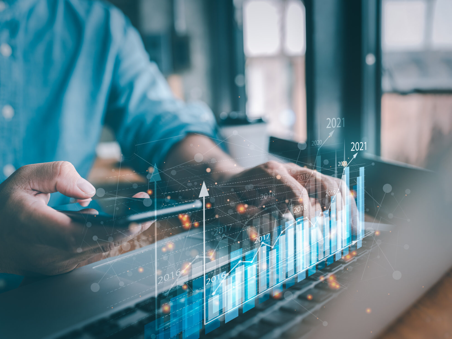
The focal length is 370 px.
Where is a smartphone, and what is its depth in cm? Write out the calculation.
Position in the image: (127, 210)
Edge pixels: (54, 208), (200, 207)
Span in the image = sqrt((200 - 54)**2 + (208 - 207)**2) = 146 px
Real span ~ 12.0 cm
Depth = focal length * real span / span in the image = 370 * 12.0 / 146 = 30.4 cm
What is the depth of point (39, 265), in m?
0.307
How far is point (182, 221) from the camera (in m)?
0.334
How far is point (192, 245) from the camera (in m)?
0.344
